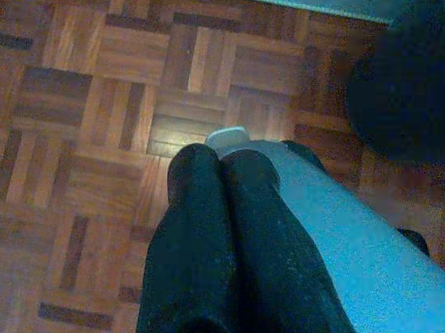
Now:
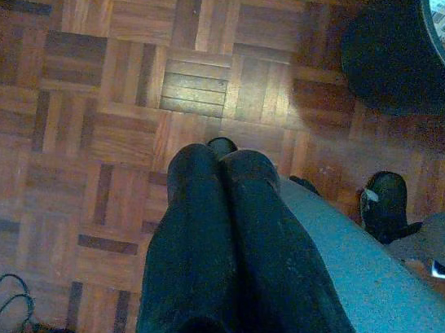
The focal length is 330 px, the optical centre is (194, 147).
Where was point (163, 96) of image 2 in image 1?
[150, 140]
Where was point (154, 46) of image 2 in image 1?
[143, 85]
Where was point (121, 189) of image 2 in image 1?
[97, 247]
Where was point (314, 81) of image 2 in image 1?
[317, 127]
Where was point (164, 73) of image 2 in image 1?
[152, 115]
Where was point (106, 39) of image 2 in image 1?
[90, 76]
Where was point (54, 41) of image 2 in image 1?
[32, 77]
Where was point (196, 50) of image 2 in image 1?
[189, 91]
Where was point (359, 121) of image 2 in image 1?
[369, 173]
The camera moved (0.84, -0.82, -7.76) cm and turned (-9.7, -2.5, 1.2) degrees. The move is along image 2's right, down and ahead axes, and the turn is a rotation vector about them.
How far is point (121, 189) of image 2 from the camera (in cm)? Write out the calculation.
In image 1: (97, 247)
Lens distortion: small
Without the rotation = (97, 247) rotated by (9.7, 2.5, -1.2) degrees = (117, 189)
Parallax in x = 117 − 121 = -4 px, too small to triangulate
Depth by eye ≈ 65.7 cm
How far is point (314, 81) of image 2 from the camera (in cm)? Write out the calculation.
In image 1: (317, 127)
Lens distortion: small
Without the rotation = (317, 127) rotated by (9.7, 2.5, -1.2) degrees = (336, 66)
Parallax in x = 336 − 314 = 22 px
Pixels from centre = 336 − 194 = 142 px
Depth = (focal length × move right − pixels from centre × move ahead) ÷ parallax = (330 × 0.84 − 142 × (-7.76)) ÷ 22 = (277.2 − (-1101.92)) ÷ 22 = 1379.12 ÷ 22 = 62.7 cm
